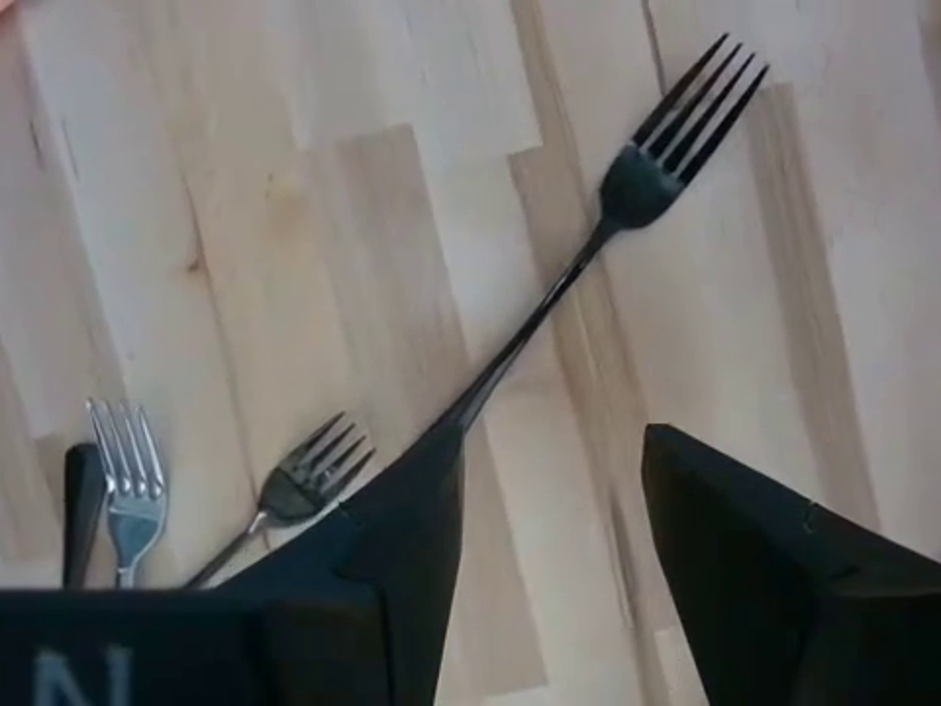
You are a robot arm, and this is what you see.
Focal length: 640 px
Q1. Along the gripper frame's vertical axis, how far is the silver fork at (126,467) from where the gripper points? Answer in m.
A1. Go 0.073 m down.

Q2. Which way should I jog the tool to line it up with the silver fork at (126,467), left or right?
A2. It's left for the silver fork at (126,467).

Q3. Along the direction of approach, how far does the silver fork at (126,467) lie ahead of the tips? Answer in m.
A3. Roughly 0.119 m.

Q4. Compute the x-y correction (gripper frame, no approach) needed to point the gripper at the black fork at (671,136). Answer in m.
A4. In the gripper frame, pointing the fingers straight at the black fork at (671,136) calls for a shift of 0.044 m right and 0.048 m up.

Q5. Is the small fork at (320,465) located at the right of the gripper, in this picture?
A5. No

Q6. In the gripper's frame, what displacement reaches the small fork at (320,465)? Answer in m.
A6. Move 0.082 m left, 0.069 m down and 0.114 m forward.

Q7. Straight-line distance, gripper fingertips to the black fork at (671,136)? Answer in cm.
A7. roughly 15.0 cm

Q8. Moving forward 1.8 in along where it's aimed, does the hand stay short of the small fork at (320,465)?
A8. Yes

